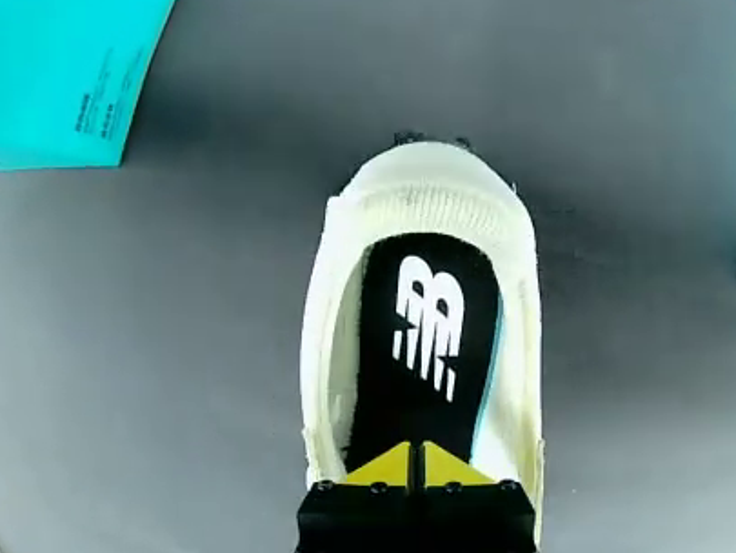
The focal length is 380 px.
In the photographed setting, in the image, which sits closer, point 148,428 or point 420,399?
point 420,399

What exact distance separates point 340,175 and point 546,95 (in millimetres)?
118

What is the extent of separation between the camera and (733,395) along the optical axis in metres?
0.182

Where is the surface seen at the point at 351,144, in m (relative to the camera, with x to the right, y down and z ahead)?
(-0.009, -0.066, 0.185)

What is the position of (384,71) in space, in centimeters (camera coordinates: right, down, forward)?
(0.5, -10.7, 18.0)

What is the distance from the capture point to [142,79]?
0.186m

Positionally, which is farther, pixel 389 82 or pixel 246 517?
pixel 246 517

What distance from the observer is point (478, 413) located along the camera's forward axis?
5.83 inches

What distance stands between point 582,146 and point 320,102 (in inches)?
5.56

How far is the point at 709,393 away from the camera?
7.24 inches

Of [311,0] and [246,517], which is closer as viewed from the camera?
[311,0]

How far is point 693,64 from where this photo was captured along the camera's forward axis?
0.159 meters

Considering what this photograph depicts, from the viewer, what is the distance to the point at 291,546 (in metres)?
0.217

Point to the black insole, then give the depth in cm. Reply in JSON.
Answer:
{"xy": [424, 330], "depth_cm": 15.3}

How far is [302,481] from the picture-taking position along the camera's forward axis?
20.9 centimetres

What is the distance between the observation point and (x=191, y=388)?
0.207m

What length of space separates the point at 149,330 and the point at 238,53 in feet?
0.552

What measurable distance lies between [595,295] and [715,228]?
11.0cm
